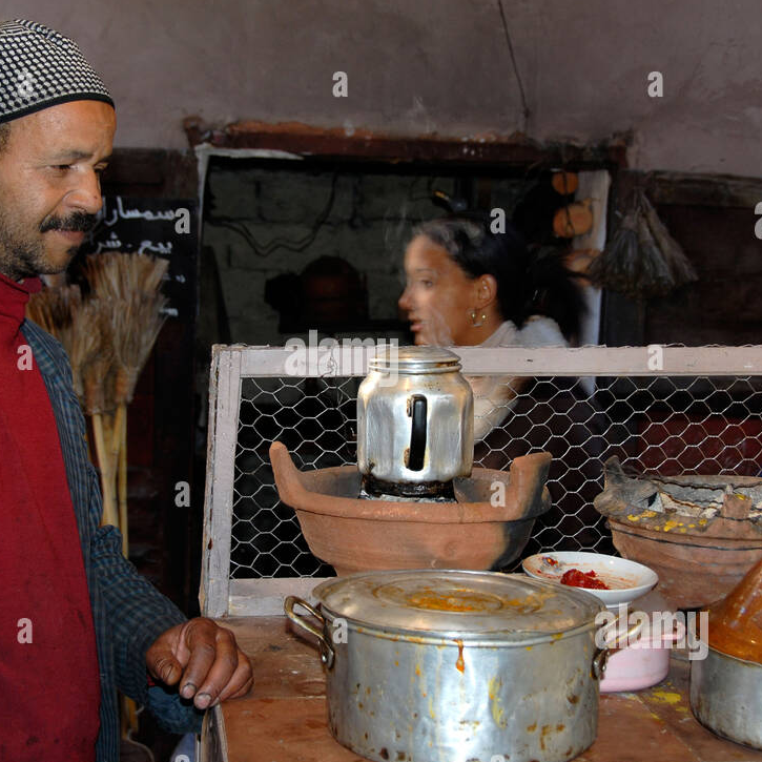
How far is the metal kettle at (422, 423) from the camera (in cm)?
197.1
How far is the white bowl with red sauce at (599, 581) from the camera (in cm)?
214.3
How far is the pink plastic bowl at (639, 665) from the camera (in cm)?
191.1
